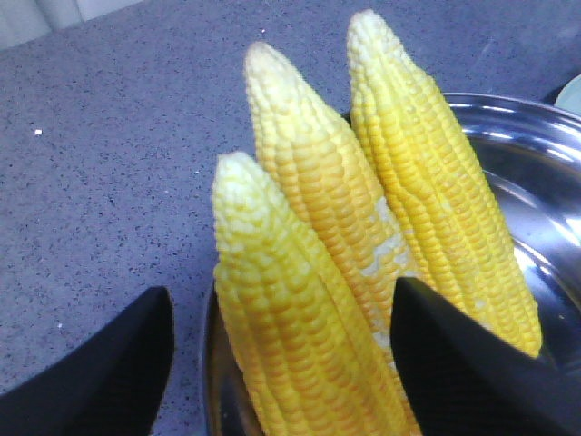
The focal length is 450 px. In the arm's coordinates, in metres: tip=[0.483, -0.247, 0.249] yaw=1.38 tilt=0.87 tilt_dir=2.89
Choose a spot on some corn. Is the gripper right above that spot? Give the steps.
Corn: pixel (310, 358)
Spot straight below the gripper: (278, 320)
Offset right in the image ≈ 0.010 m
Offset up in the image ≈ -0.009 m
Image right, in the arm's axes = (cos(yaw), sin(yaw)) = (cos(1.38), sin(1.38)) = (0.190, 0.982)
Image up, in the arm's axes = (-sin(yaw), cos(yaw)) = (-0.982, 0.190)
Move = offset right × image right + offset up × image up = 0.010 × (0.190, 0.982) + (-0.009) × (-0.982, 0.190) = (0.011, 0.008) m
Goal = tip + move = (0.483, -0.247) + (0.011, 0.008) = (0.494, -0.239) m
Length of the move = √(0.011² + 0.008²) = 0.014 m
Lined up (within 0.02 m)? 0.014 < 0.02, so yes
